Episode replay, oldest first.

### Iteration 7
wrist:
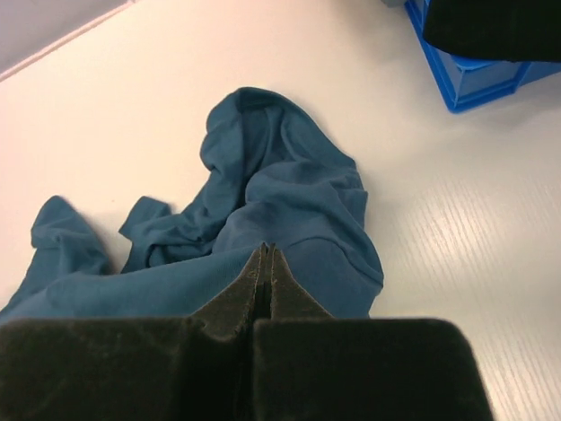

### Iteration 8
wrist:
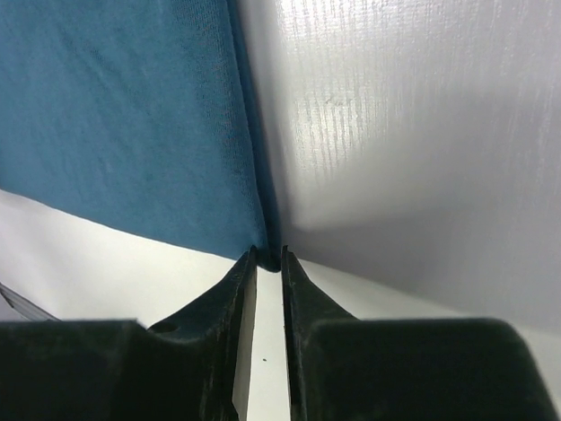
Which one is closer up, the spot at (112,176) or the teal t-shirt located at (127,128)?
In this photo, of the spot at (112,176) and the teal t-shirt located at (127,128), the one closer to the camera is the teal t-shirt located at (127,128).
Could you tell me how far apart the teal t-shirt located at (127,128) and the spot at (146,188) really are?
The vector from the teal t-shirt located at (127,128) to the spot at (146,188) has a length of 3.0 cm.
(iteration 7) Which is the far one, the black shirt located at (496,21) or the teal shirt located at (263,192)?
Looking at the black shirt located at (496,21) and the teal shirt located at (263,192), the one further back is the teal shirt.
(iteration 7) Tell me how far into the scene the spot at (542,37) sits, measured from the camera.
The depth of the spot at (542,37) is 22.4 cm.
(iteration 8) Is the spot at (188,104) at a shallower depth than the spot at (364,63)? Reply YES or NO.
NO
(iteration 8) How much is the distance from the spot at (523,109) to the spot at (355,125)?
distance from the spot at (523,109) to the spot at (355,125) is roughly 4.3 cm
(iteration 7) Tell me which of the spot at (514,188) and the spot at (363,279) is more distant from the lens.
Seen from the camera, of the spot at (514,188) and the spot at (363,279) the further one is the spot at (514,188).
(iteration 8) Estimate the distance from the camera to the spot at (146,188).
The spot at (146,188) has a depth from the camera of 17.4 cm.
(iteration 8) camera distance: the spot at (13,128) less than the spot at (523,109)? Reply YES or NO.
NO
